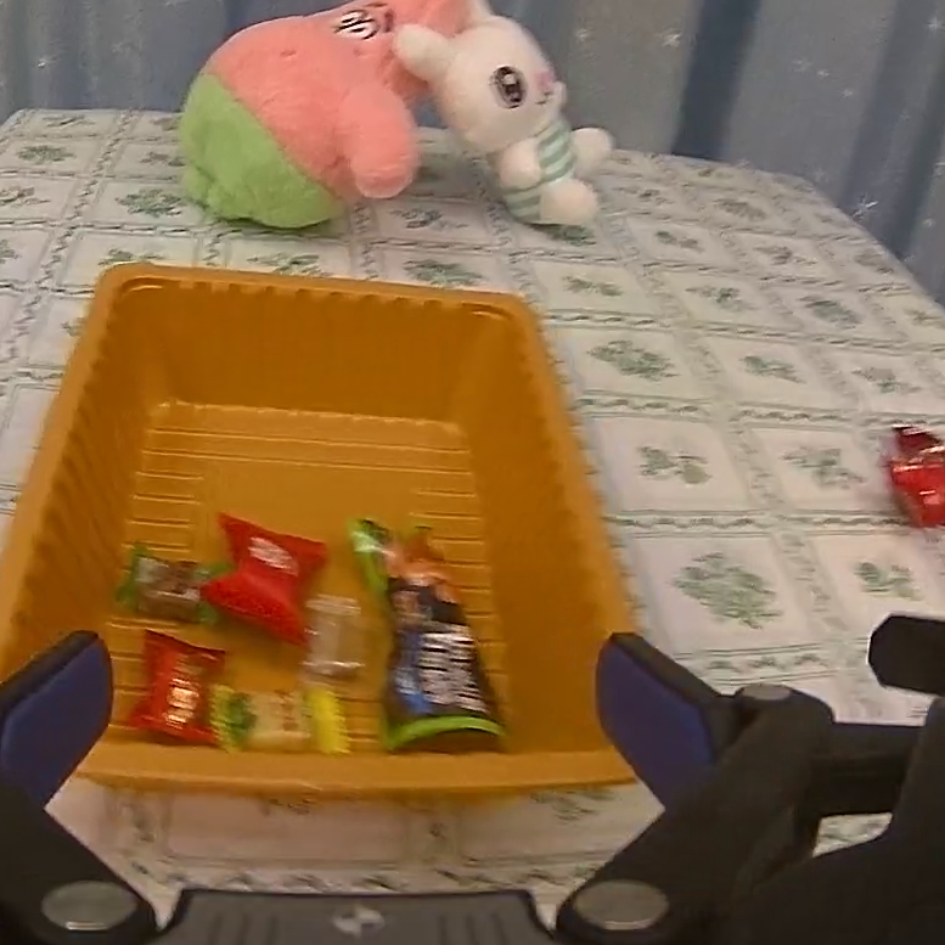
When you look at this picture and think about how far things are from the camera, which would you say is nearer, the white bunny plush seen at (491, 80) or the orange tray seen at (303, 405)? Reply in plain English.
The orange tray, by the look of it.
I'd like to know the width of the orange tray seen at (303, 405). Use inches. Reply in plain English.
About 8.3 inches, judging by the image.
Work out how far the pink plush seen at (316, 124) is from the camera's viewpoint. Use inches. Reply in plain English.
21.3 inches from the camera.
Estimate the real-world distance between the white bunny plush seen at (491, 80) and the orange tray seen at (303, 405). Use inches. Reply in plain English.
About 11.0 inches apart.
